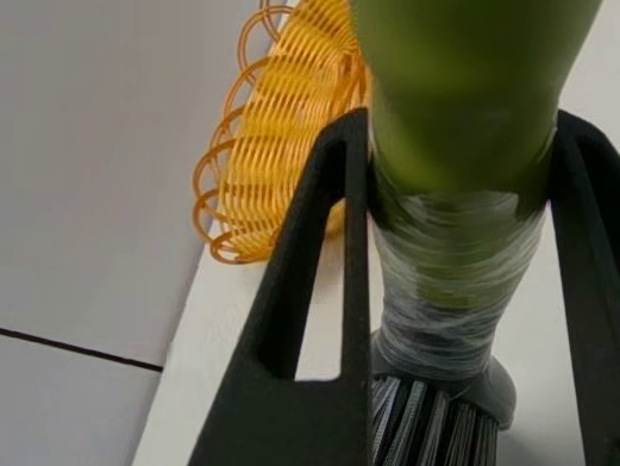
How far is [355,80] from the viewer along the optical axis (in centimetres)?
42.7

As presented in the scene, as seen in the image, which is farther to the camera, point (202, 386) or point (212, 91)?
point (212, 91)

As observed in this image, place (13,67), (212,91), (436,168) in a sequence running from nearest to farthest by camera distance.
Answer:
(436,168), (13,67), (212,91)

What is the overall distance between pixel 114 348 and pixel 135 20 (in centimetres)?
20.4

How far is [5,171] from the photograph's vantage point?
45.1 centimetres

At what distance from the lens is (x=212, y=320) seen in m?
0.493

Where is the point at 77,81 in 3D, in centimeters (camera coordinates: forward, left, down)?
(47.3, 13.7, -9.1)

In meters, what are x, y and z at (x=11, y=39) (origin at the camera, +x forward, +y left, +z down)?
(0.449, 0.167, -0.110)

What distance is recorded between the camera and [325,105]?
0.442 m

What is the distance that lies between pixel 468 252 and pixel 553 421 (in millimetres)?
190

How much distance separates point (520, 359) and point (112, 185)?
0.945ft

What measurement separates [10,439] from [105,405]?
55 millimetres

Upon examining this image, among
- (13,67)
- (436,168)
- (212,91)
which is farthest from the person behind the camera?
(212,91)

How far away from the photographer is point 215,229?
0.509 metres

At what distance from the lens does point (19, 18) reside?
451 mm

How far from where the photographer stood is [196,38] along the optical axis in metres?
0.519

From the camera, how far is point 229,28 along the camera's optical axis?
0.534 m

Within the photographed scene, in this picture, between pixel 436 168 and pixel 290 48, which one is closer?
pixel 436 168

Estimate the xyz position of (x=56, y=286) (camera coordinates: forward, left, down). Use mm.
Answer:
(470, 145, 30)

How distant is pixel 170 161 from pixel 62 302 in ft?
0.356

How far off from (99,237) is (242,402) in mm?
426

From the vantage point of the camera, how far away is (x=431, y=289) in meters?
0.123
